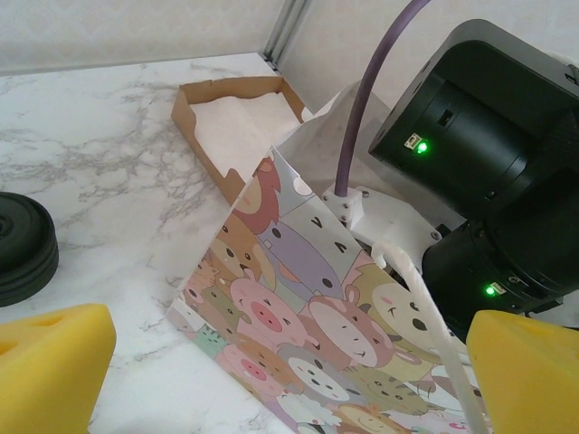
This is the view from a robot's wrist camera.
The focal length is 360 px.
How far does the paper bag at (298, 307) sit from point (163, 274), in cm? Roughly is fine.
The distance of point (163, 274) from the paper bag at (298, 307) is about 22 centimetres.

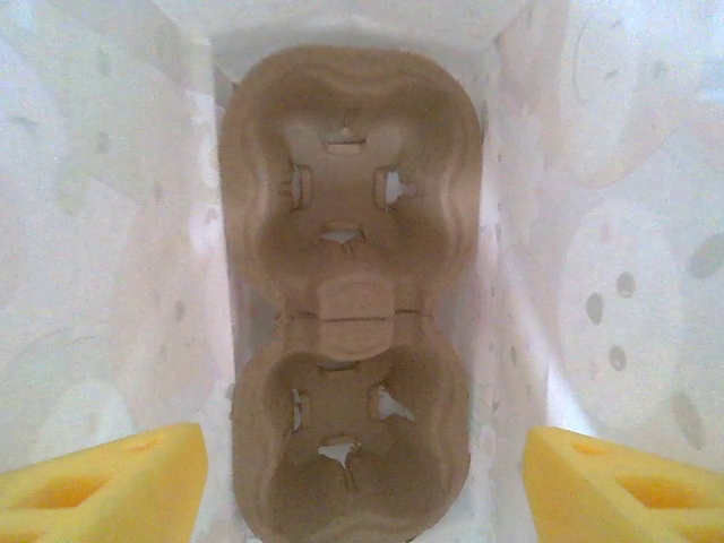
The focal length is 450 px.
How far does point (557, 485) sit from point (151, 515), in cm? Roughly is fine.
The distance of point (151, 515) from point (557, 485) is about 7 centimetres.

